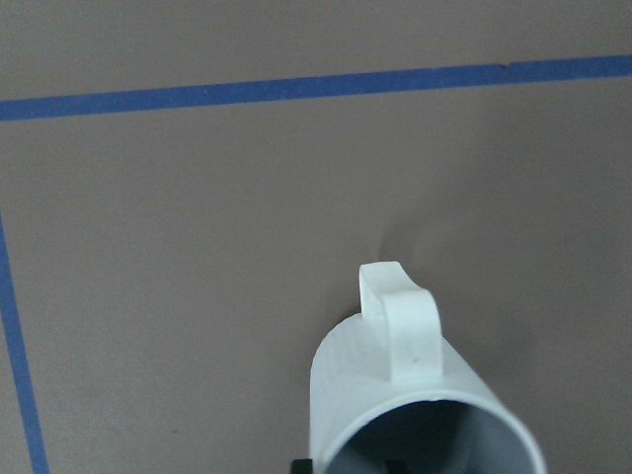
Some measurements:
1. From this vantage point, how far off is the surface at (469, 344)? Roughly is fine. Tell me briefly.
About 248 millimeters from the camera.
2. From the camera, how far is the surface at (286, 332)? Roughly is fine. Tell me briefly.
Maybe 250 millimeters.
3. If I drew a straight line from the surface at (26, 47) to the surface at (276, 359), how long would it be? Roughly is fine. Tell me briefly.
Roughly 205 millimeters.
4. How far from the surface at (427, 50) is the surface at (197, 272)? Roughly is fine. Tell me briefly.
Roughly 162 millimeters.
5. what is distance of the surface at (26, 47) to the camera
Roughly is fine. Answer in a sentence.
That's 227 millimeters.
